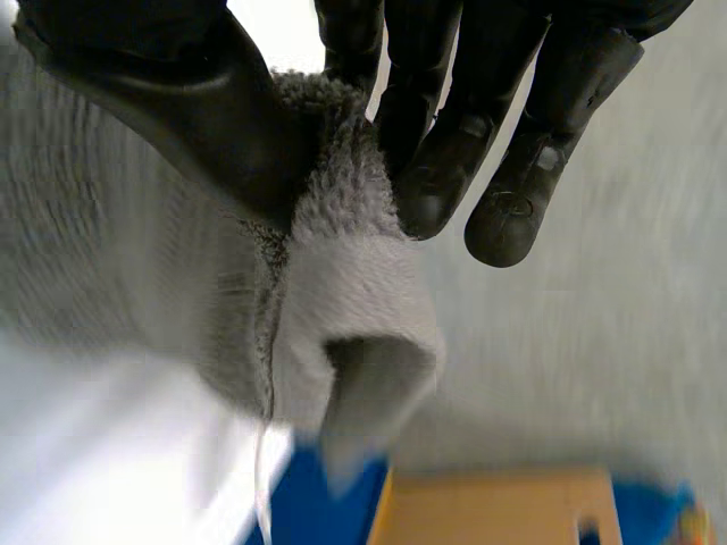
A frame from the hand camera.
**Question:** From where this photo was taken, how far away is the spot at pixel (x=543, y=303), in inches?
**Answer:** 27.2 in.

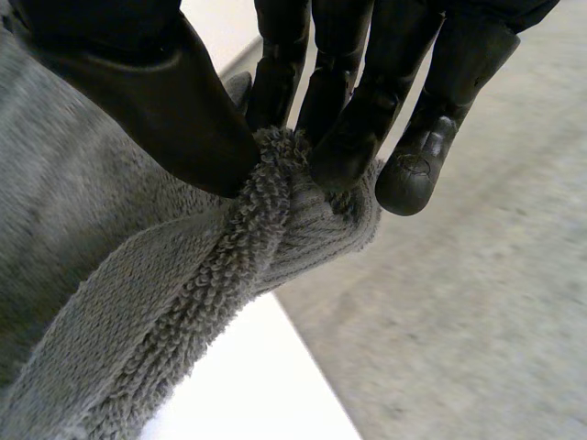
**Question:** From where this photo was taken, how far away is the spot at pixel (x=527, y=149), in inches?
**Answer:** 23.0 in.

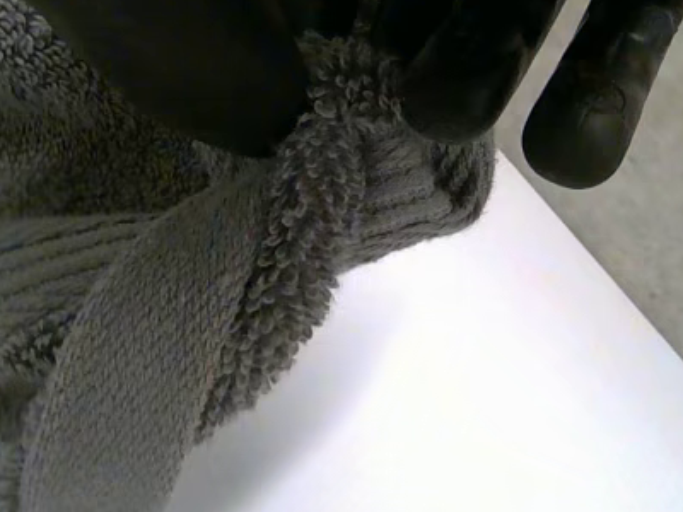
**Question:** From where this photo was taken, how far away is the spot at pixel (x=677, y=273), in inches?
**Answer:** 23.6 in.

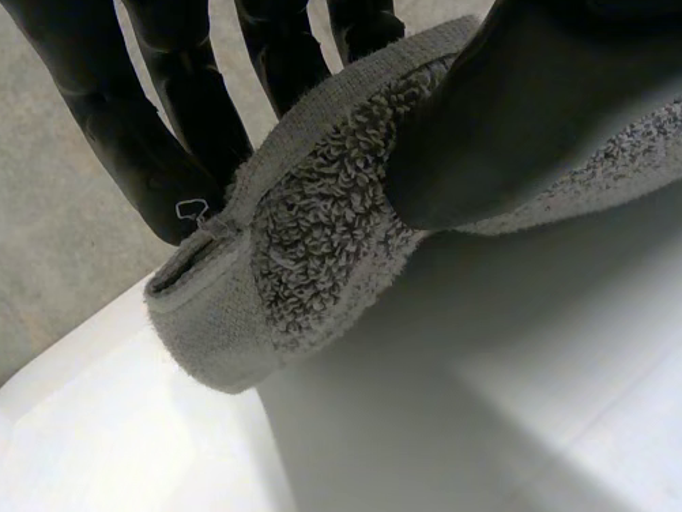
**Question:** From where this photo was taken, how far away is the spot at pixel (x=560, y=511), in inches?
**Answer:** 6.3 in.

